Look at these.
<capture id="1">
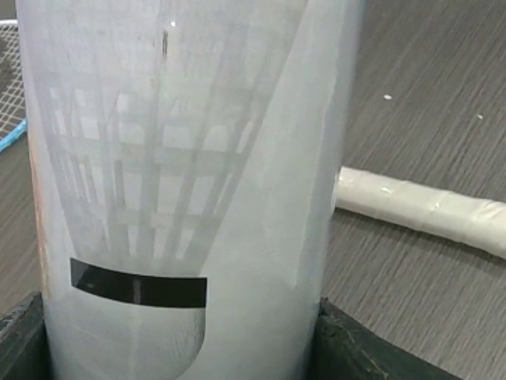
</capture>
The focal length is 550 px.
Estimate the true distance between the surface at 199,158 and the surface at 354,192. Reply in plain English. Taking depth into account, the surface at 199,158 and the surface at 354,192 are 267 millimetres apart.
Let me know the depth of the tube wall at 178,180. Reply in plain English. Measured from the camera, the tube wall at 178,180 is 87 millimetres away.
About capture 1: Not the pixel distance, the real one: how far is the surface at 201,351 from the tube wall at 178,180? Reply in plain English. Measured in 3D, the distance from the surface at 201,351 to the tube wall at 178,180 is 32 millimetres.
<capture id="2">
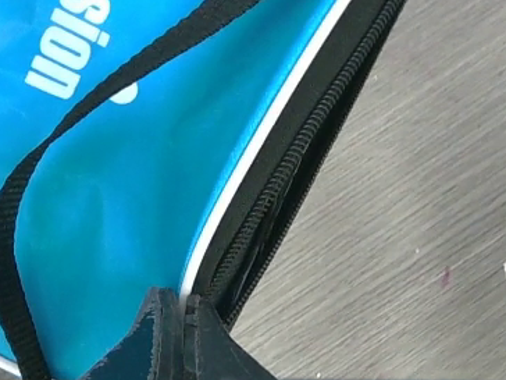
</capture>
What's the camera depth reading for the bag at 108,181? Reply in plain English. Looking through the camera, the bag at 108,181 is about 178 millimetres away.
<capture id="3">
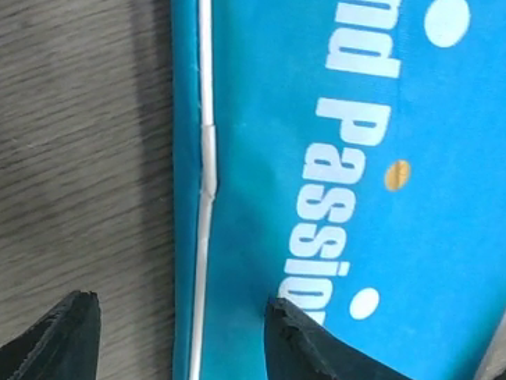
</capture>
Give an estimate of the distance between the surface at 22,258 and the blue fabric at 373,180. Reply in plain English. The straight-line distance between the surface at 22,258 and the blue fabric at 373,180 is 99 millimetres.
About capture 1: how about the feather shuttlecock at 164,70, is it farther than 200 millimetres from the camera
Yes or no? No
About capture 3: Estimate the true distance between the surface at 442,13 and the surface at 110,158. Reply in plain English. The segment joining the surface at 442,13 and the surface at 110,158 has a length of 91 millimetres.
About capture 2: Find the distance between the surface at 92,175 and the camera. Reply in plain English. The surface at 92,175 has a depth from the camera of 180 millimetres.
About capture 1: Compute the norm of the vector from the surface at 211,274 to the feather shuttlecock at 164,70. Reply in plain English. The vector from the surface at 211,274 to the feather shuttlecock at 164,70 has a length of 34 millimetres.
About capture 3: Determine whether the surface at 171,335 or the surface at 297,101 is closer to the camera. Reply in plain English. Between the surface at 171,335 and the surface at 297,101, the one more in the foreground is the surface at 297,101.
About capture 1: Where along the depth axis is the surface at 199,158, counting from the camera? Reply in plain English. The surface at 199,158 is at a depth of 86 millimetres.
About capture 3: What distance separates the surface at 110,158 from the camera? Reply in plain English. The camera sees the surface at 110,158 at a depth of 152 millimetres.
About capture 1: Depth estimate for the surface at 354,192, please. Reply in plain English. The estimated depth of the surface at 354,192 from the camera is 344 millimetres.
